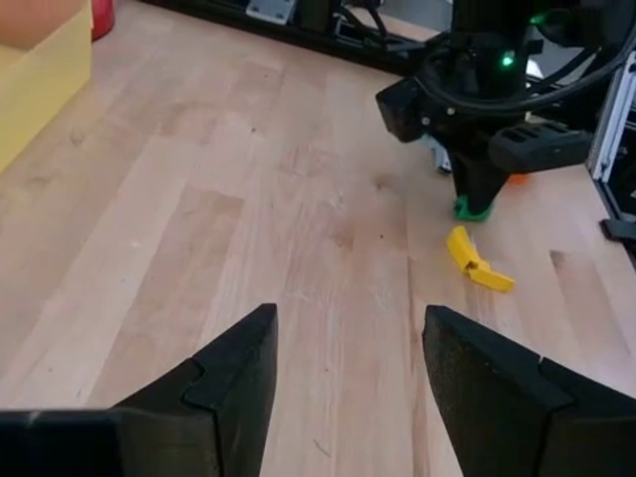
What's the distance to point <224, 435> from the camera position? 63 mm
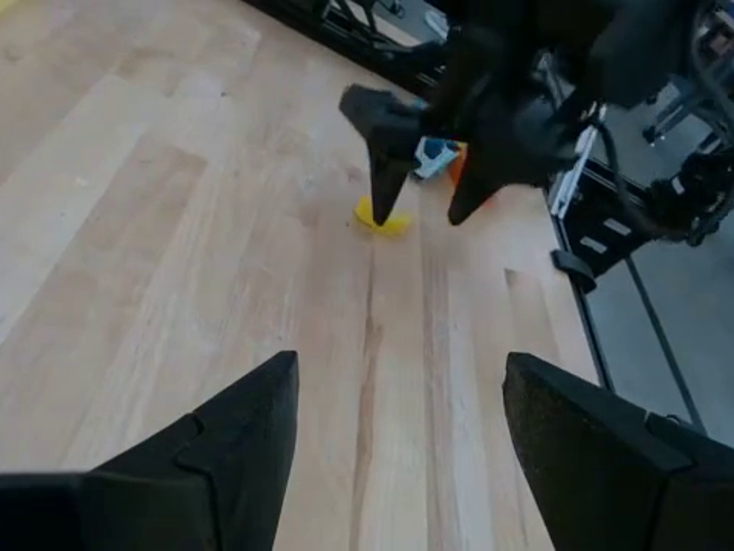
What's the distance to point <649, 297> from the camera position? 2599 mm
